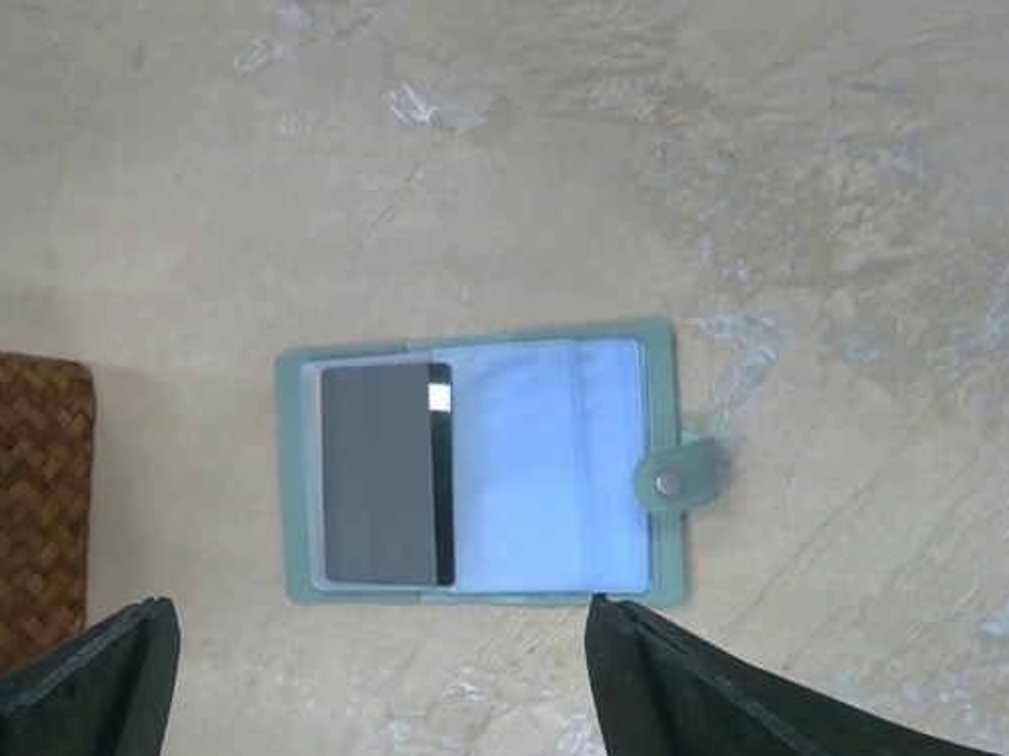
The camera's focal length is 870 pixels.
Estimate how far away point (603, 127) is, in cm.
33.1
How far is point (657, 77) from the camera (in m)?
0.33
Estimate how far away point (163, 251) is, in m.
0.40
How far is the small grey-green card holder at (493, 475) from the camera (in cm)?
34.9
